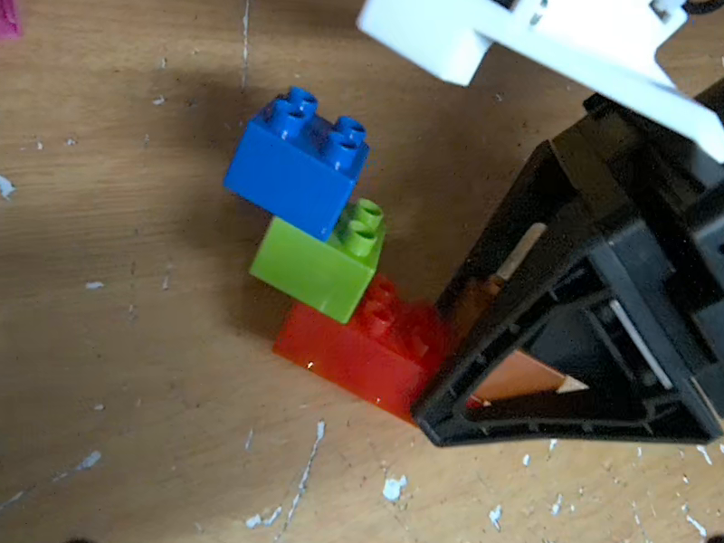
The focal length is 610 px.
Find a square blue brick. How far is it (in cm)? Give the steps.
Pixel: (297, 167)
Opposite edges: (246, 129), (354, 189)
Span in the image = sqrt((354 - 246)^2 + (189 - 129)^2) = 124 px
Physical span: about 3.1 cm
Depth = focal length * physical span / span in the image = 610 * 3.1 / 124 = 15.2 cm
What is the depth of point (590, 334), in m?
0.157
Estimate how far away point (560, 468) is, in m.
0.237
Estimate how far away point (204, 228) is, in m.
0.205
